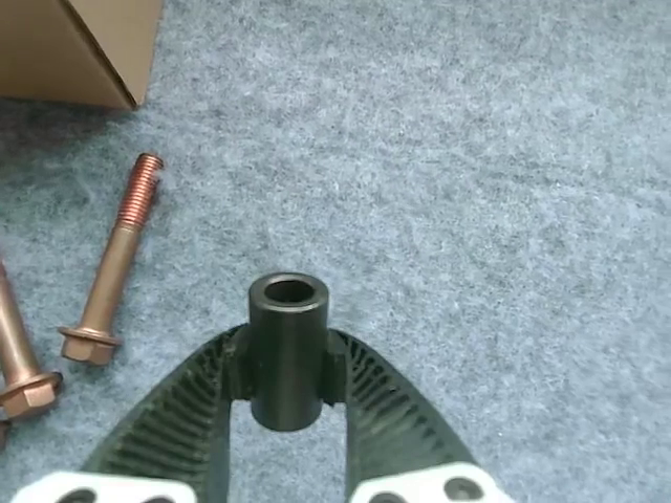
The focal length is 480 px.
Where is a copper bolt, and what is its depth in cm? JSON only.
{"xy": [89, 343], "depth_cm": 15.1}
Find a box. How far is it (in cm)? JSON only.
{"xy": [80, 51], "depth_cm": 14.5}
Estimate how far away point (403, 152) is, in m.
0.185
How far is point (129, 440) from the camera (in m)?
0.083
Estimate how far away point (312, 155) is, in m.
0.183
